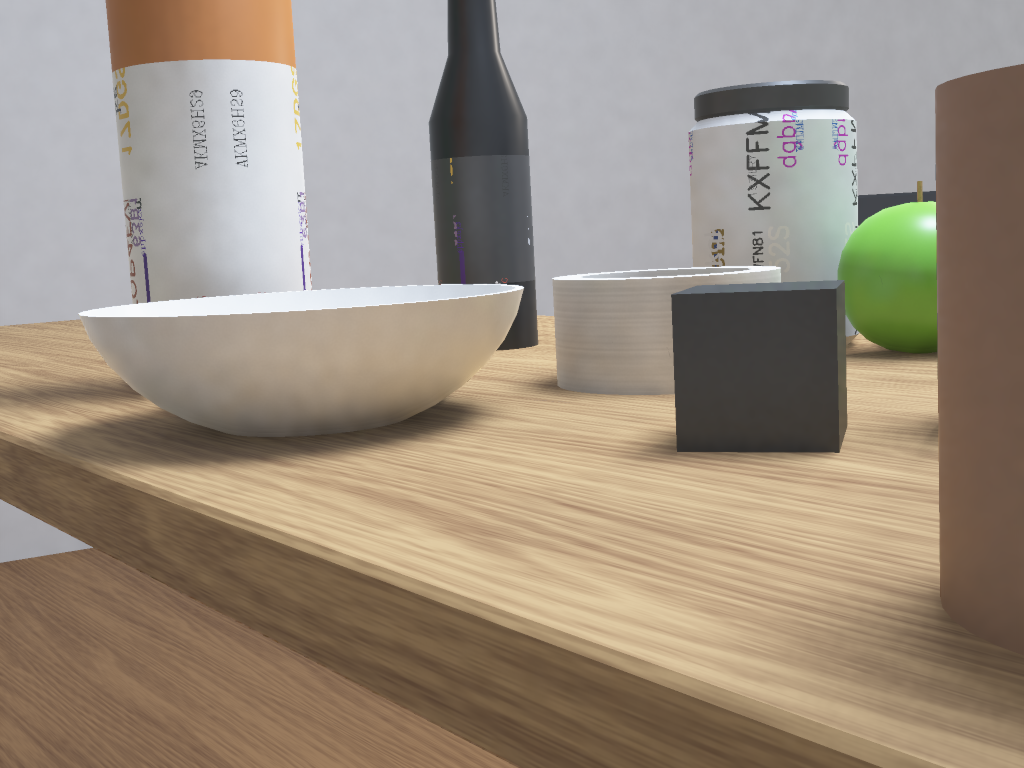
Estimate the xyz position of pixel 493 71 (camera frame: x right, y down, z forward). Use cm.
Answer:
(-1.1, -18.5, 72.6)

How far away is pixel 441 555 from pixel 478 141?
48.4 cm

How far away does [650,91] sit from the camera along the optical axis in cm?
423.4

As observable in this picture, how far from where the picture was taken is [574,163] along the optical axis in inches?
161.82

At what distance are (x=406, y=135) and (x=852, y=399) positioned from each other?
11.360 feet

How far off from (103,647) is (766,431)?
2452 millimetres

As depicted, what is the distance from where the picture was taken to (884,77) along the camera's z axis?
15.587ft

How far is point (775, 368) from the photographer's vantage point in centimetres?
36.5

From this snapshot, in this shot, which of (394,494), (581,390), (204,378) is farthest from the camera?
(581,390)

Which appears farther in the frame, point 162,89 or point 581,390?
point 162,89

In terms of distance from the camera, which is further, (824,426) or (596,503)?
(824,426)

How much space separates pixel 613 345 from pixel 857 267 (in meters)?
0.15

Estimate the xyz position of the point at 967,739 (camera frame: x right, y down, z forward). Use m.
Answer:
(0.060, 0.047, 0.162)

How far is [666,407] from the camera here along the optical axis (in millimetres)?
471

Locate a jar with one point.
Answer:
(774,178)

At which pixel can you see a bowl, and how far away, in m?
(305, 354), 0.403 m

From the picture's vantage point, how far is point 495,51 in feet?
2.40

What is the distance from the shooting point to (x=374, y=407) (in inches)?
17.06

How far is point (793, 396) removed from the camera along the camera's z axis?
365 millimetres
